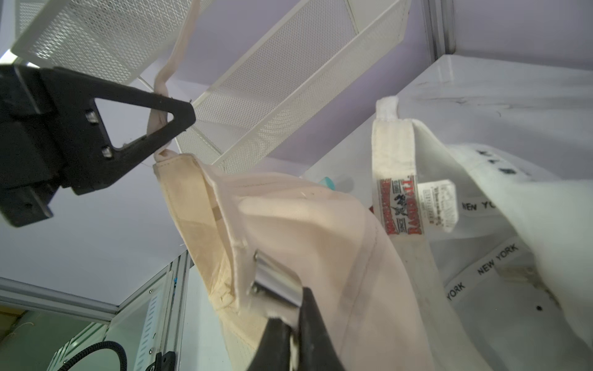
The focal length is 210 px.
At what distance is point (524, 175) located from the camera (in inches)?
4.28

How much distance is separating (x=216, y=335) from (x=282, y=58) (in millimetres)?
442

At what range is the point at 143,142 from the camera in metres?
0.150

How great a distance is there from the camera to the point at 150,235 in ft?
1.604

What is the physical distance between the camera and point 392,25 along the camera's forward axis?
240 mm

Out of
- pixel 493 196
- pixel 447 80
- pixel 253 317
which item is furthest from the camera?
pixel 447 80

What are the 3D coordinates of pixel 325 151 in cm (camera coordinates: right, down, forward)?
(7.4, -6.1, 47.1)

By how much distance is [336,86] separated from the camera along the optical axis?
0.883 feet

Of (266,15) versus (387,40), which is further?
(266,15)

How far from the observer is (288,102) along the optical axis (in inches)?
9.81

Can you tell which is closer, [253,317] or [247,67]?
[253,317]

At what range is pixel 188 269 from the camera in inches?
19.47

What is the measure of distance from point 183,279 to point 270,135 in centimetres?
41.0

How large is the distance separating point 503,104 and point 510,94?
19 millimetres

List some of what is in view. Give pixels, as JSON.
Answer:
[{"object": "silver metal buckle", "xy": [275, 282]}]

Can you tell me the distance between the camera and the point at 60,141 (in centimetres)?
12.0

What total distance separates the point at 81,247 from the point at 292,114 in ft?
1.806

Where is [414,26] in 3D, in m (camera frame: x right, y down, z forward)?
(0.238, -0.280, 0.403)
